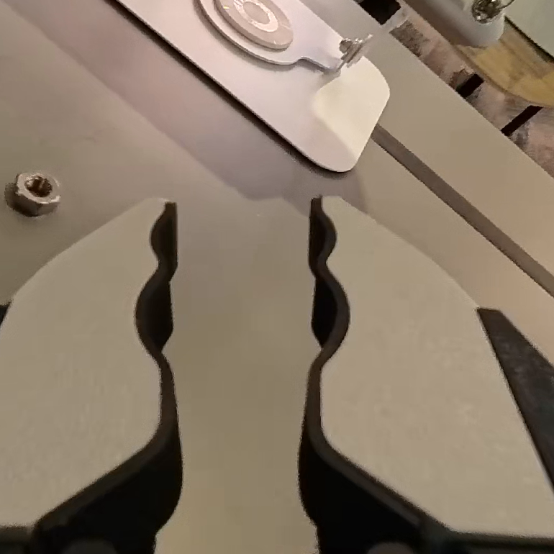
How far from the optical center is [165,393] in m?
0.078

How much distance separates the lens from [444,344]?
88 mm

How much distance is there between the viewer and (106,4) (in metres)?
0.322

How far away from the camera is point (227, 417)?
0.754 feet

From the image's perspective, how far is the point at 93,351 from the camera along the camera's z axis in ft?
0.273
